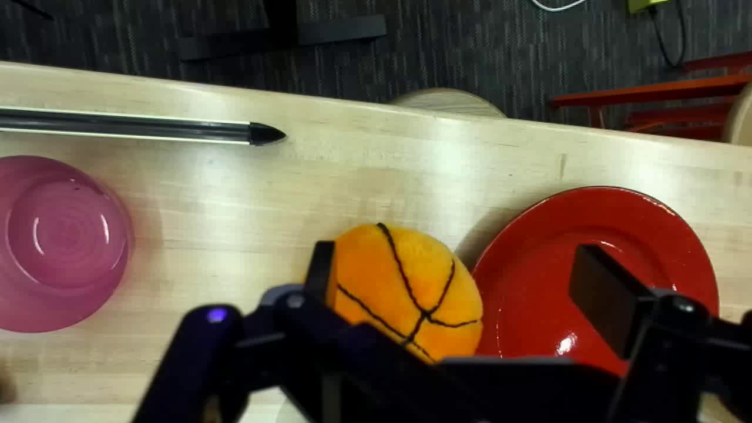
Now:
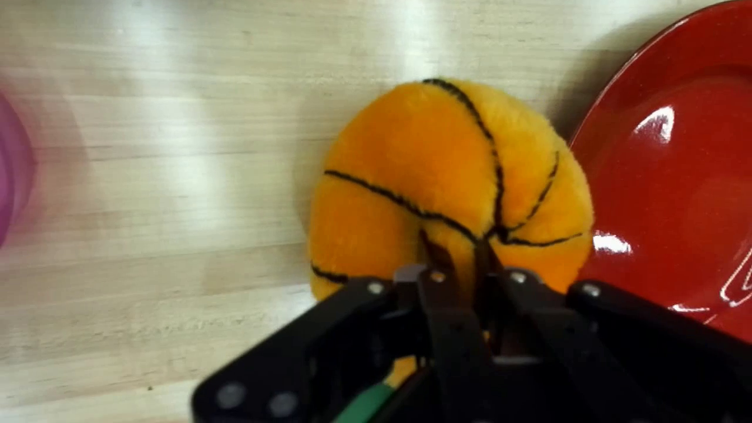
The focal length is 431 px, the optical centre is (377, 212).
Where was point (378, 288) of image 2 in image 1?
on the gripper
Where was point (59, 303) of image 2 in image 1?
[125, 335]
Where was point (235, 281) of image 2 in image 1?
hidden
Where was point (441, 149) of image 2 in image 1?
[359, 271]
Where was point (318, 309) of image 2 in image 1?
on the gripper
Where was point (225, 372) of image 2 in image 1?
on the gripper
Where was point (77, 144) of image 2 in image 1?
[159, 237]
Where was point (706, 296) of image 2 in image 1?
hidden
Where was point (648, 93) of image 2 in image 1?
[535, 239]
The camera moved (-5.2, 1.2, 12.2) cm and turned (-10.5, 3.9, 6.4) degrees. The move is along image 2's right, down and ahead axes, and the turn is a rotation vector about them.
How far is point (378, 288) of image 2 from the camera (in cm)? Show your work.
In image 1: it moves with the camera, so can't triangulate
Depth by eye ≈ 11.8 cm
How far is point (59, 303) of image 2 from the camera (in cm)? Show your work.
In image 1: (125, 335)
Lens distortion: small
With the camera's turn undone = (125, 335) rotated by (10.5, -3.9, -6.4) degrees = (107, 285)
Shift in x = 107 - 59 = 48 px
Pixels from centre = 107 - 377 = -270 px
Depth = (focal length × move right - pixels from centre × move ahead) / shift = (431 × (-5.2) - (-270) × 12.2) / 48 = (-2241.2 - (-3294)) / 48 = 1052.8 / 48 = 21.9 cm
